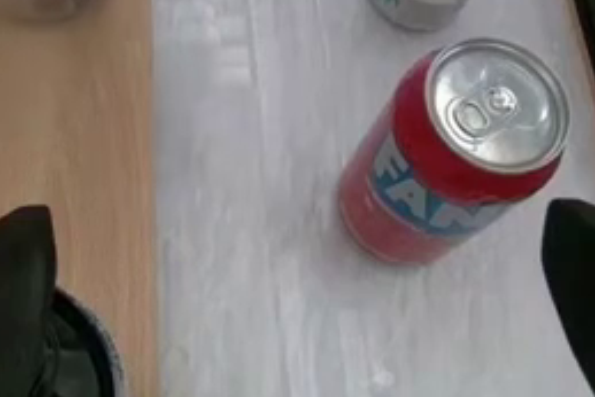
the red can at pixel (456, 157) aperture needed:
6.1cm
